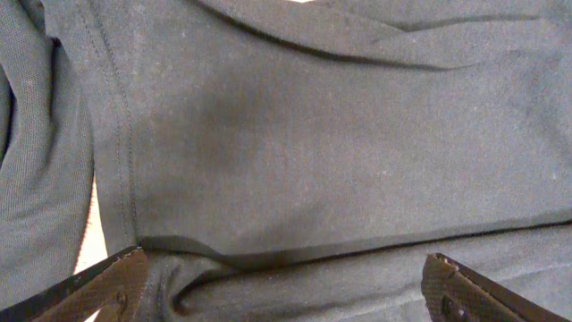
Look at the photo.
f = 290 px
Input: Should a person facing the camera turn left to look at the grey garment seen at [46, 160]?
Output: No.
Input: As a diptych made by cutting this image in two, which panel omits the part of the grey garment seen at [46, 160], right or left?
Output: Right.
